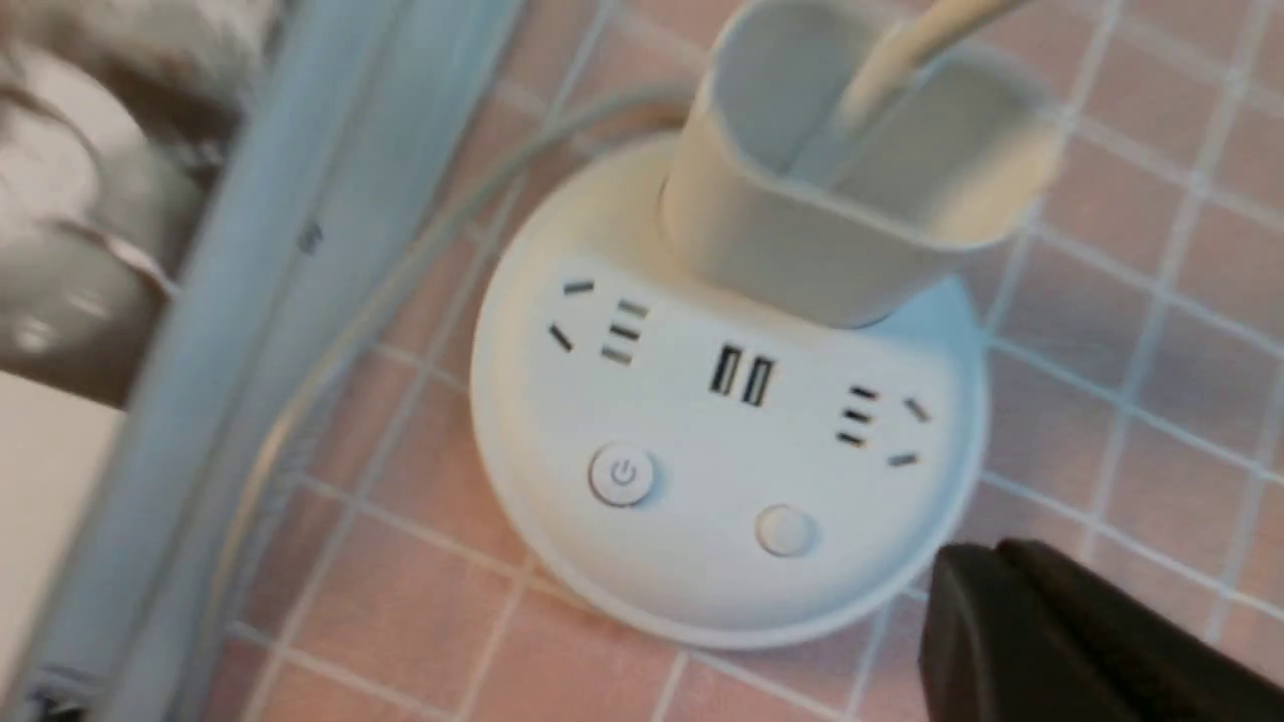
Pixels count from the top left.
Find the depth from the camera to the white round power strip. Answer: 22.0 centimeters
